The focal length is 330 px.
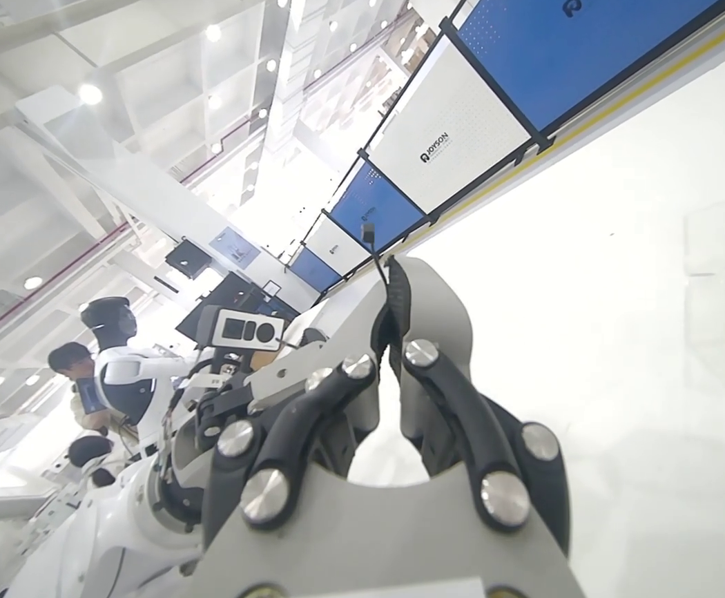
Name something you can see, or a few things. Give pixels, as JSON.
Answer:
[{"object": "black zip tie", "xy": [369, 234]}]

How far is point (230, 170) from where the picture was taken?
5880 millimetres

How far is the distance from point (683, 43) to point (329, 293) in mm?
4368

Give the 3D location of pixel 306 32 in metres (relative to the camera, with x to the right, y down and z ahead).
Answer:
(-0.887, -4.526, 5.136)

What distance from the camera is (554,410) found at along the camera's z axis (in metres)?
0.200

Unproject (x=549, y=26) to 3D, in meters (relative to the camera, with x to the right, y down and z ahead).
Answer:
(1.050, -1.519, 1.538)

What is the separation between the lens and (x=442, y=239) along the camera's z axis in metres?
0.626

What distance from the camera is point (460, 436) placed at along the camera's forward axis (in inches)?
2.70

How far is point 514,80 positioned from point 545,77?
0.181 metres

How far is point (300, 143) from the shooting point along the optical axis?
19.962 feet

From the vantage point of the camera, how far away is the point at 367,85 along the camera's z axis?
5.955 m

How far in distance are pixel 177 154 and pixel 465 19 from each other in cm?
484.9

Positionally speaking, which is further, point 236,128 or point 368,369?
point 236,128

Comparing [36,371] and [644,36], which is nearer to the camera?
[644,36]

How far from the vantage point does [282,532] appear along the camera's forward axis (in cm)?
5.6

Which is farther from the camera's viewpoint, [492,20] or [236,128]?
[236,128]

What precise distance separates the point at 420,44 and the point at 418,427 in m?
7.707

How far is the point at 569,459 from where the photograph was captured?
0.173 meters
